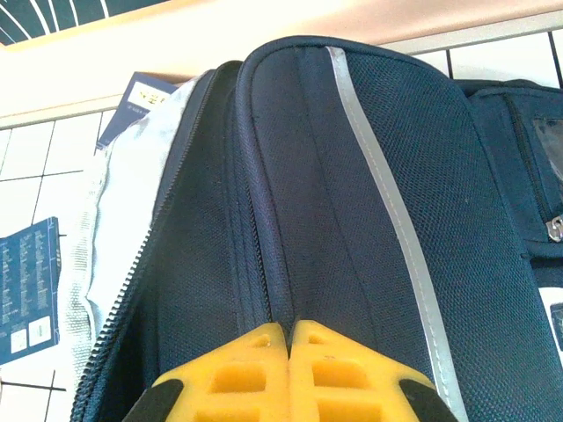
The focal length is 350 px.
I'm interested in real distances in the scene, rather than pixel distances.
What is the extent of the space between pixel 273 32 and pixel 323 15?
65 millimetres

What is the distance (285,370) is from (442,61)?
0.43 m

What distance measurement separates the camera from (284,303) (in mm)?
101

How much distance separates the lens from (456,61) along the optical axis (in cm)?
39.2

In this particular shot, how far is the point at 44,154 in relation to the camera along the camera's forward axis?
1.837ft

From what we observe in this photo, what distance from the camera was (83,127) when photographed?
0.55m

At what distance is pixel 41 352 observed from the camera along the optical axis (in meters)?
0.46

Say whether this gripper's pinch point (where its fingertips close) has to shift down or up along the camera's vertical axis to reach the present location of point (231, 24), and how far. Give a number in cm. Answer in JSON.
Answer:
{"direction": "up", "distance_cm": 26.7}

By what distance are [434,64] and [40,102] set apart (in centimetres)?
61.9

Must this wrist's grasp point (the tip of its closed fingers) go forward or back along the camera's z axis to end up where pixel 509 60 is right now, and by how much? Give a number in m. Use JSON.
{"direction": "forward", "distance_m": 0.281}

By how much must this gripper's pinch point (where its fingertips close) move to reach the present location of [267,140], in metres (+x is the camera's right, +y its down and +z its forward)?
(-0.007, -0.062, 0.037)

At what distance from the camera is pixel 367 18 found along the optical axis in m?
0.41

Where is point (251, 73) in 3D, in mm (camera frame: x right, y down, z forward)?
(-12, -57, 141)

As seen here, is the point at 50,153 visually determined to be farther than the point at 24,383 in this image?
Yes

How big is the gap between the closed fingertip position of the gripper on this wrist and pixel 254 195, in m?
0.05

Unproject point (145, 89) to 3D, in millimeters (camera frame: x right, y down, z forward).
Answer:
(-198, -183, 505)

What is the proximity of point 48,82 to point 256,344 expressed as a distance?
2.063ft

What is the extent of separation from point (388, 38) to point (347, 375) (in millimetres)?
451

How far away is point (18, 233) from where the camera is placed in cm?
51.7

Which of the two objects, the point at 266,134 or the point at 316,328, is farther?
the point at 266,134

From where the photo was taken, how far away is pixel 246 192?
0.12 meters

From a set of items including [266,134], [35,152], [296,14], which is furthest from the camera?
[35,152]

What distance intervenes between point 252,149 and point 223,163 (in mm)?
17

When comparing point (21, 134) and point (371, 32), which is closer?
point (371, 32)

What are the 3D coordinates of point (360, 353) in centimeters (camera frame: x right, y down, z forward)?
(1.6, 2.9, 7.2)

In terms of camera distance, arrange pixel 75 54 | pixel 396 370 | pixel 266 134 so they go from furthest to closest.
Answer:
pixel 75 54
pixel 266 134
pixel 396 370

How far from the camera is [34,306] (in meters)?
0.47
